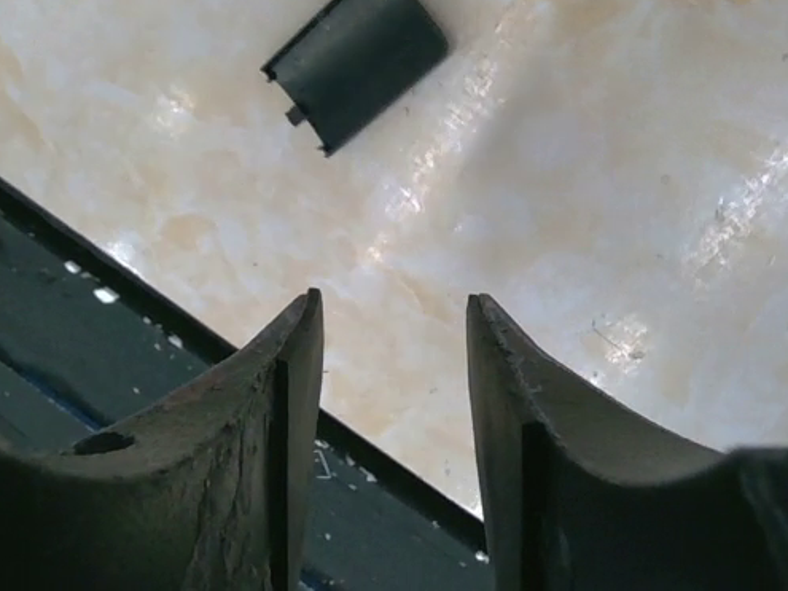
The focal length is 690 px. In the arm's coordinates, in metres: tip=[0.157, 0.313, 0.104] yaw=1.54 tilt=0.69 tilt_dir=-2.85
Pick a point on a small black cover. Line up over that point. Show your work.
Small black cover: at (371, 45)
Where the gripper would land: (465, 215)
Error right in the picture ≈ -0.031 m
Error up in the picture ≈ 0.057 m
Picture right, in the arm's axes = (cos(yaw), sin(yaw)) = (cos(1.54), sin(1.54)) = (0.031, 1.000)
Picture up, in the arm's axes = (-sin(yaw), cos(yaw)) = (-1.000, 0.031)
Move = error right × picture right + error up × picture up = -0.031 × (0.031, 1.000) + 0.057 × (-1.000, 0.031) = (-0.058, -0.029) m
Goal = tip + move = (0.157, 0.313) + (-0.058, -0.029) = (0.099, 0.284) m
Length of the move = √((-0.058)² + (-0.029)²) = 0.065 m
Already lined up (within 0.02 m)? 0.065 ≥ 0.02, so no
